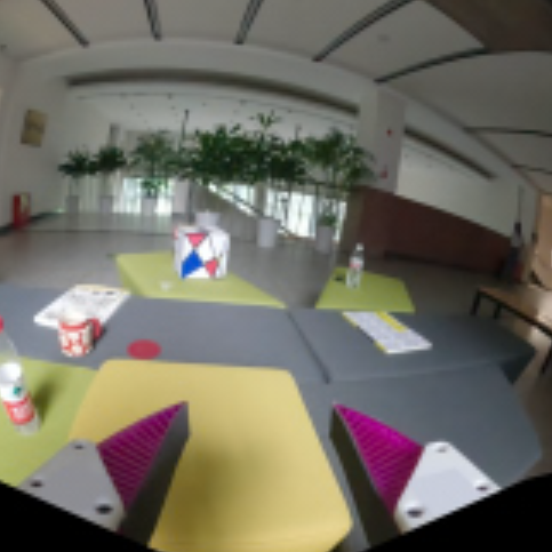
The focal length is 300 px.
Input: Give a pixel on any table, and its distance along the optical axis in meters.
Output: x=255, y=351, 0.81 metres
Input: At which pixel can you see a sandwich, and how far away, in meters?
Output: sandwich not found
